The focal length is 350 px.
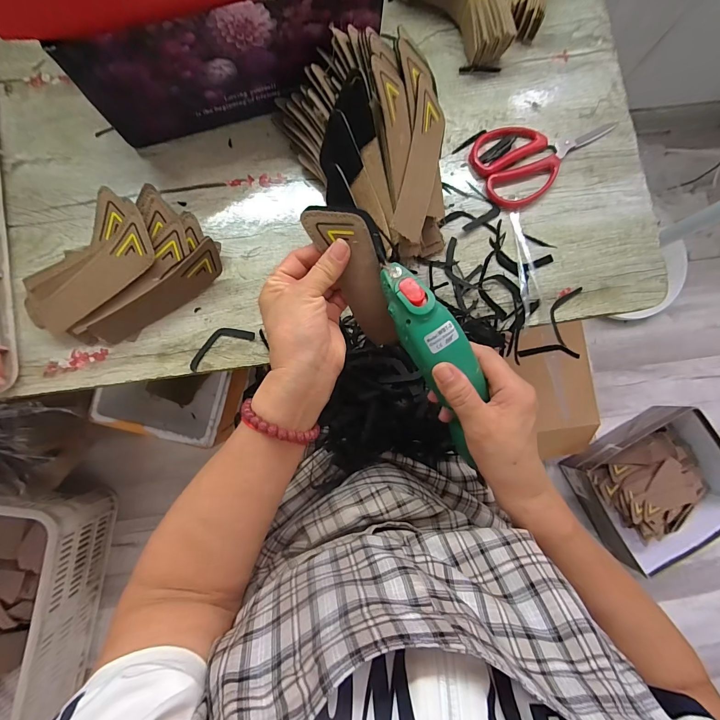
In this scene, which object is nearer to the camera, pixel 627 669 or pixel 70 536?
pixel 627 669

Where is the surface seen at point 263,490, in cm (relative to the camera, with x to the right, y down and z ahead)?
(-7.3, 9.8, 26.4)

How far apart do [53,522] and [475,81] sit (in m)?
1.045

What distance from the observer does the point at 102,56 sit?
309 mm

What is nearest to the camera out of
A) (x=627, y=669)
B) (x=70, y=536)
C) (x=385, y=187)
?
(x=627, y=669)

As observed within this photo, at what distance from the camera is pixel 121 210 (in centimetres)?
35.4

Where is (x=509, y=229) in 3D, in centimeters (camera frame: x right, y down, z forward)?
(18.0, -15.7, 42.3)

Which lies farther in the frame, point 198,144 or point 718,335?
point 718,335

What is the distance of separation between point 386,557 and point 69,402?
2.572 ft

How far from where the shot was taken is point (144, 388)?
85.6 cm

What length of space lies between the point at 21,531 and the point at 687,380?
1.719 meters

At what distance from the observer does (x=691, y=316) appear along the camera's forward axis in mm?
1025

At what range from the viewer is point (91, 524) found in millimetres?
796

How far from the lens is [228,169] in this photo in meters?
0.418

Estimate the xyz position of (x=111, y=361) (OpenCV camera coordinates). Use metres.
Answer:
(-0.273, 0.002, 0.386)

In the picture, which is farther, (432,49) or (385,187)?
(432,49)

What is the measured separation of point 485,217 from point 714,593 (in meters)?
1.242

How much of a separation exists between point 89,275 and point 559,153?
1.821 ft

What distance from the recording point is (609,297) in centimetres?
42.0

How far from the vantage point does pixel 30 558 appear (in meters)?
0.763

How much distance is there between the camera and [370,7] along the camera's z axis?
0.344m

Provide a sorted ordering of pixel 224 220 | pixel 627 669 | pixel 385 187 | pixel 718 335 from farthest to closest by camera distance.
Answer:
pixel 718 335 → pixel 224 220 → pixel 385 187 → pixel 627 669

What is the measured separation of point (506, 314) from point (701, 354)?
3.303ft
